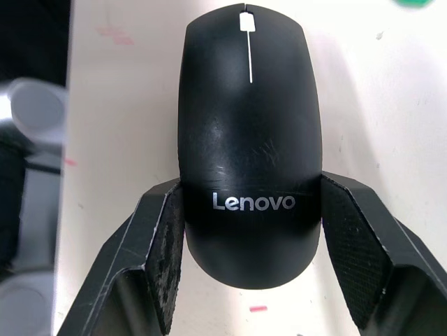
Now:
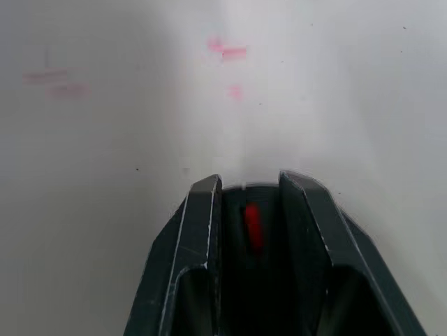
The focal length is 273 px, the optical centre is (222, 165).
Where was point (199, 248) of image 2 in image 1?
on the gripper
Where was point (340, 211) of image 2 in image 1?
on the gripper
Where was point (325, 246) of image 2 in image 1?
on the gripper
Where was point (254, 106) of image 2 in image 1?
hidden
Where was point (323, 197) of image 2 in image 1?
on the gripper
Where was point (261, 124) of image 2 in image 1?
hidden
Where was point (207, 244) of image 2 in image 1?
on the gripper
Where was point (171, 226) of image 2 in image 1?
on the gripper
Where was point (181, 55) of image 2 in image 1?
hidden
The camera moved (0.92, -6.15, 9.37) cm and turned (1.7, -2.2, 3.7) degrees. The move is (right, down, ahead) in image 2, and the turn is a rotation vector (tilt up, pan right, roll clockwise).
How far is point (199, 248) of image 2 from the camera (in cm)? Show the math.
In image 1: it moves with the camera, so can't triangulate
Estimated depth ≈ 6.0 cm
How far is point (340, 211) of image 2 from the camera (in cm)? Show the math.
In image 1: it moves with the camera, so can't triangulate
Estimated depth ≈ 6.6 cm
